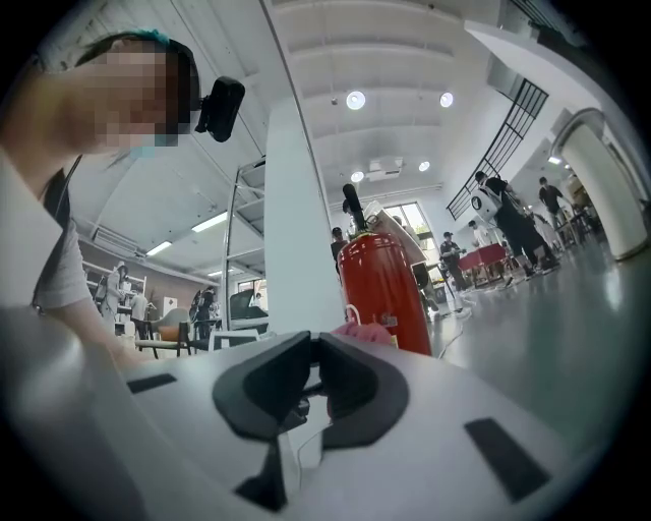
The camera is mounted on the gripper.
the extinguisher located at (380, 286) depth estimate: 20.3 centimetres.
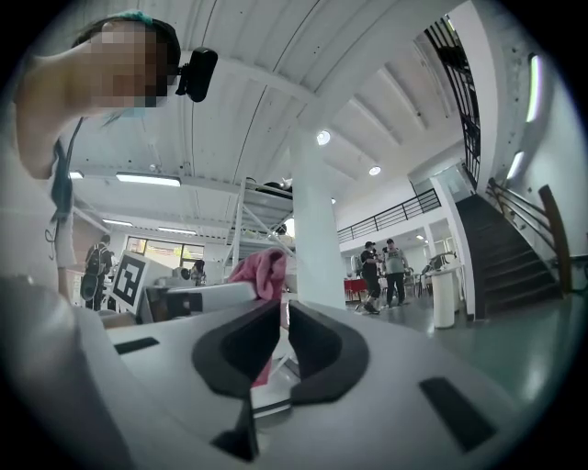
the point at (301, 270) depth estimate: 92.0 centimetres.
